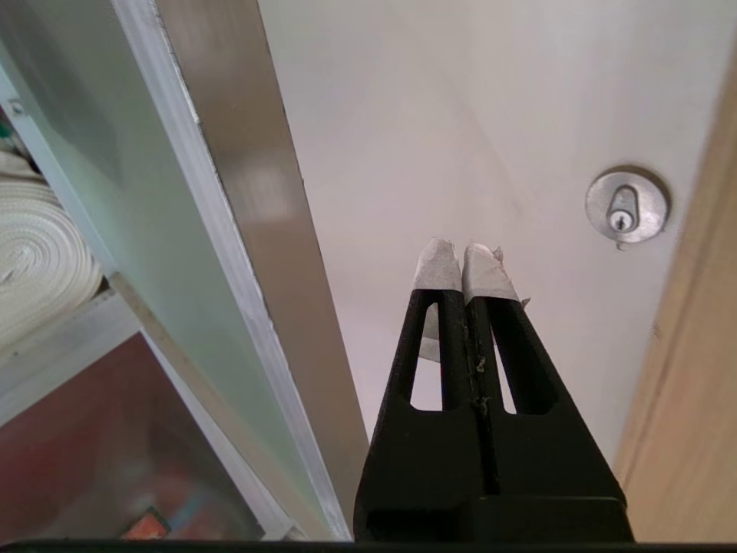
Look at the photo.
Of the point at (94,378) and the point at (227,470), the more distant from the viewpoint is the point at (227,470).
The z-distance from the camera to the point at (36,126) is 59 cm.
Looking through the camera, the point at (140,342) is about 80 cm away.
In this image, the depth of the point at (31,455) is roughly 72 cm.
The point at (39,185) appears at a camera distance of 67 cm.
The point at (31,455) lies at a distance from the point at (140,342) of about 20 cm.
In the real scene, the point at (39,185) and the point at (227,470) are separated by 63 cm, point to point.
